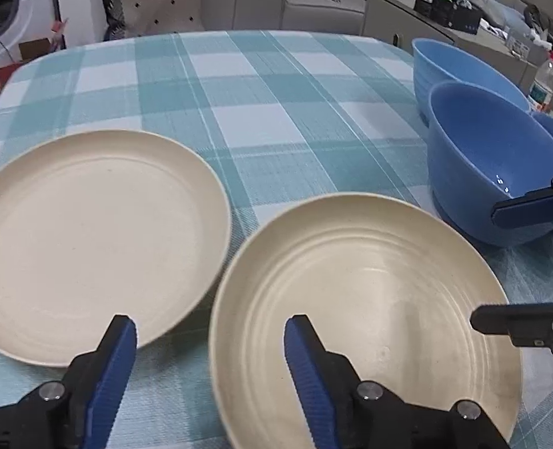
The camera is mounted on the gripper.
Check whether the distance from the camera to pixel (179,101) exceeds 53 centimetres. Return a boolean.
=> false
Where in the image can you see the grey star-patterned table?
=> I can't spot any grey star-patterned table.
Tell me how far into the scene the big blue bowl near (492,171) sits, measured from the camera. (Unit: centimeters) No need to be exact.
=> 31 centimetres
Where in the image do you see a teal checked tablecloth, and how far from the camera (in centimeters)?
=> (259,97), 37 centimetres
